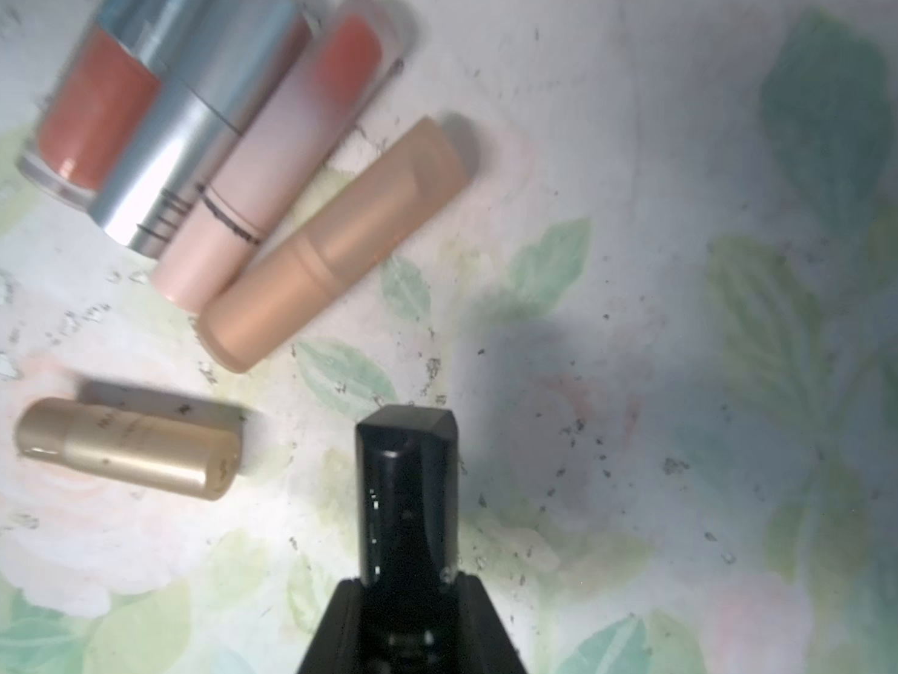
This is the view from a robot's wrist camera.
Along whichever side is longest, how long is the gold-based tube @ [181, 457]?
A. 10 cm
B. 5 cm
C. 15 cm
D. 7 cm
D.
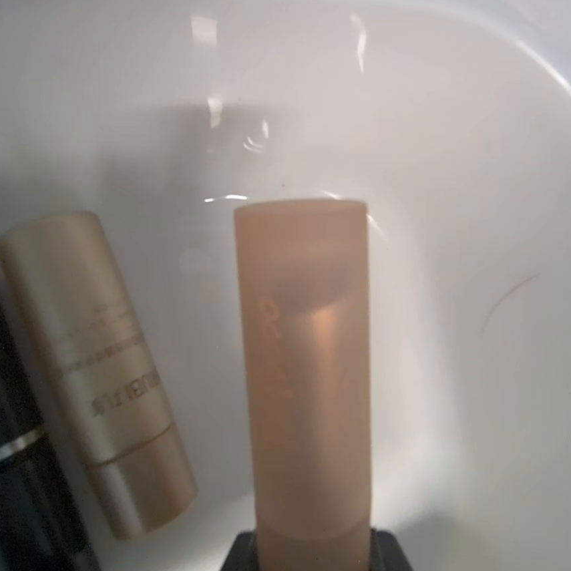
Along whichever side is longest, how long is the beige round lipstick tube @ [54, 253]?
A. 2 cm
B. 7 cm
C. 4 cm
B.
